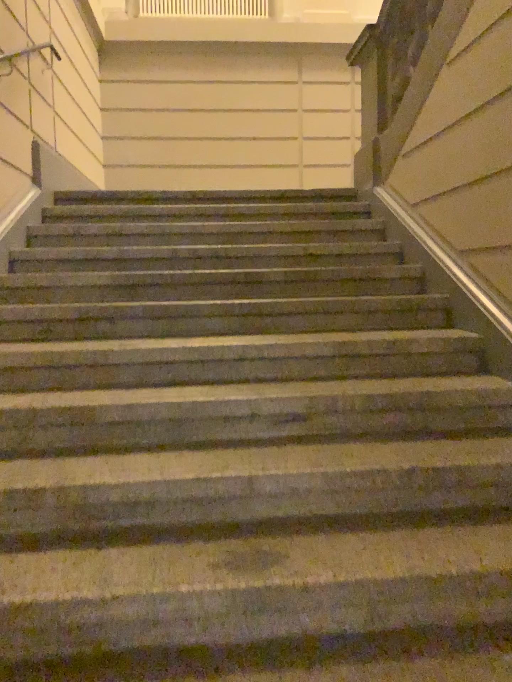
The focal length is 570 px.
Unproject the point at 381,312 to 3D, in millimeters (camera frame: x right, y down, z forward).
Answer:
(603, -104, 2719)

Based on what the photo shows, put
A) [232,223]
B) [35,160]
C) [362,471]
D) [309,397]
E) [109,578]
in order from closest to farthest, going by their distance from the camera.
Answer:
[109,578] → [362,471] → [309,397] → [35,160] → [232,223]

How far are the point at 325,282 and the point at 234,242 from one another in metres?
0.74

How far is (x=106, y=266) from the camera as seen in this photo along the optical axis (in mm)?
3082

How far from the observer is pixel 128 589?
4.36 feet

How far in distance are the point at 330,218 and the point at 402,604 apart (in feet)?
9.65

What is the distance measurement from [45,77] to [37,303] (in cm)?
226

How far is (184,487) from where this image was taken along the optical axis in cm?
164

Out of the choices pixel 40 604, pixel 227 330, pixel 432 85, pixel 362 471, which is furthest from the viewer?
pixel 432 85

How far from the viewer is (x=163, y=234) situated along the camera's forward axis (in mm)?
3553

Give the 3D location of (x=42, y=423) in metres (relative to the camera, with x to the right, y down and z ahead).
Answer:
(-0.71, 0.30, 1.90)

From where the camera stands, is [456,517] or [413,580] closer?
[413,580]

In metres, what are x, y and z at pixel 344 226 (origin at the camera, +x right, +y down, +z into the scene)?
(0.59, -0.71, 3.79)

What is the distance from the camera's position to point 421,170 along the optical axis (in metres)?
3.06

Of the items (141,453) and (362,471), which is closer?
(362,471)

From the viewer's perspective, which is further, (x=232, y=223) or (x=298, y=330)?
(x=232, y=223)

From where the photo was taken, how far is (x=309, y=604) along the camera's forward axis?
1.33 metres

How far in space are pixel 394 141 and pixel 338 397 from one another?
211cm

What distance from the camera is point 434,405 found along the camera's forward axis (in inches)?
81.1

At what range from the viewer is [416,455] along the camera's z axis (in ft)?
5.79

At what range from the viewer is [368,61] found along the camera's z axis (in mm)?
3969

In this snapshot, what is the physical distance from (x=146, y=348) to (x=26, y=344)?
0.50 m

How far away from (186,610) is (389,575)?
485 millimetres
